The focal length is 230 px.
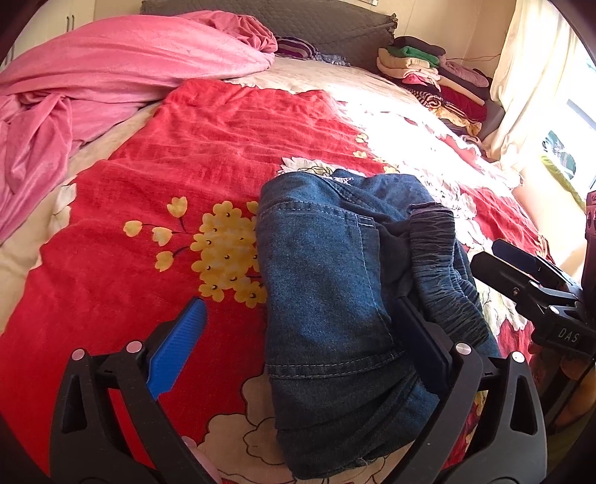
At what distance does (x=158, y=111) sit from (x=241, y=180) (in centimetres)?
27.9

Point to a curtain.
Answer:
(529, 75)

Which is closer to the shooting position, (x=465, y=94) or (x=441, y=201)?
(x=441, y=201)

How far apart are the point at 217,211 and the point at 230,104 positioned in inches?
11.77

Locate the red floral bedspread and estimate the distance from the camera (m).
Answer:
(186, 168), 0.196 m

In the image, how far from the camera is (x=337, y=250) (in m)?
0.121

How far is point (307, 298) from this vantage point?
10.1 centimetres

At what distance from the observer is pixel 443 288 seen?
116 mm

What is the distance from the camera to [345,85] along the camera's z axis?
74.3 cm

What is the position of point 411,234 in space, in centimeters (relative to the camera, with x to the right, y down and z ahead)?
(7.3, -0.2, 13.3)

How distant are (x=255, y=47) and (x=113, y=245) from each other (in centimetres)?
90.7

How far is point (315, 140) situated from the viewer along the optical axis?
310 millimetres

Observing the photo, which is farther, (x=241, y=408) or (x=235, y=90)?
(x=235, y=90)

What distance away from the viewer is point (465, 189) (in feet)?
1.018

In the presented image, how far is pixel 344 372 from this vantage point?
3.34 inches

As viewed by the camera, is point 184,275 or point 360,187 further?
point 360,187

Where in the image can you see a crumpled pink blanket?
[93, 82]

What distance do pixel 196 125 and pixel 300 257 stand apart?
0.290m

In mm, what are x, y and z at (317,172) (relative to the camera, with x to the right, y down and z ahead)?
(22, -67, 231)

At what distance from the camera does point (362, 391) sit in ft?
0.255
